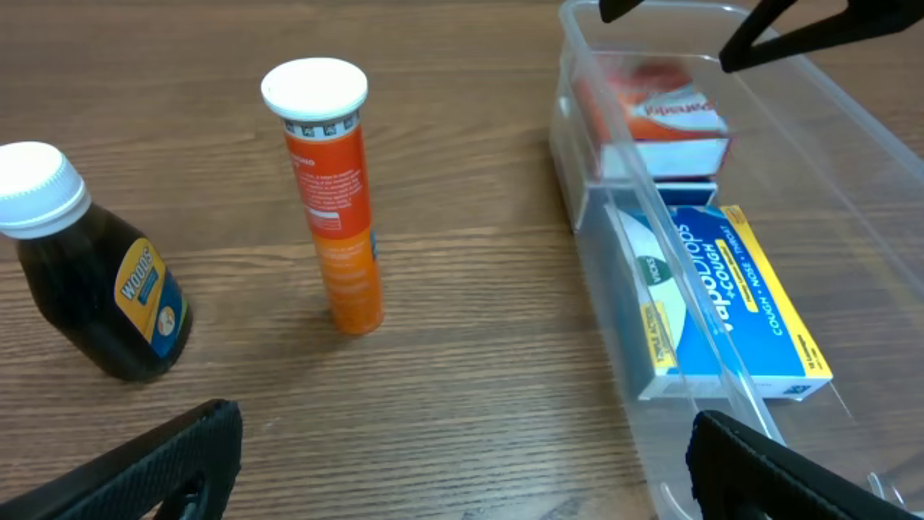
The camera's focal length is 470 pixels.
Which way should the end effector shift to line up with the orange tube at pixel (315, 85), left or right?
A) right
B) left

B)

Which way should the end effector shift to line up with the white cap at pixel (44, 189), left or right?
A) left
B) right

A)

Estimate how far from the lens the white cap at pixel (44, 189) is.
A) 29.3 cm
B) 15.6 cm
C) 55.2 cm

B)

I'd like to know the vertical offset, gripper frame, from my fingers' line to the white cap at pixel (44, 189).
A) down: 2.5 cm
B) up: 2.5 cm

B)

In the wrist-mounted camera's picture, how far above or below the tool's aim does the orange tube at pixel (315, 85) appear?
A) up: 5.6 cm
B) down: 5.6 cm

A)

